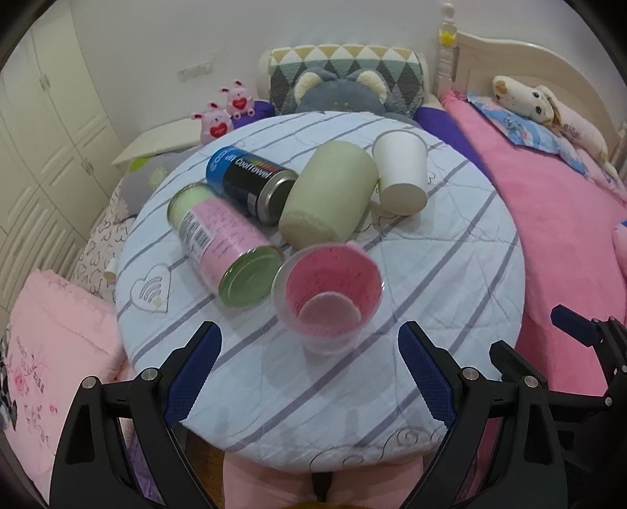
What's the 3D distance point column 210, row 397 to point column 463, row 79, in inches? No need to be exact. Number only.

55

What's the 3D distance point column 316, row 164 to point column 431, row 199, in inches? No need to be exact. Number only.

6

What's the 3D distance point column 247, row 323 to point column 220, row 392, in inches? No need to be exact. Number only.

3

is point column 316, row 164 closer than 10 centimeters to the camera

No.

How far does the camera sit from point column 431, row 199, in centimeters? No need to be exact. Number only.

26

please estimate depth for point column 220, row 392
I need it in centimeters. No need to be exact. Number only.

17

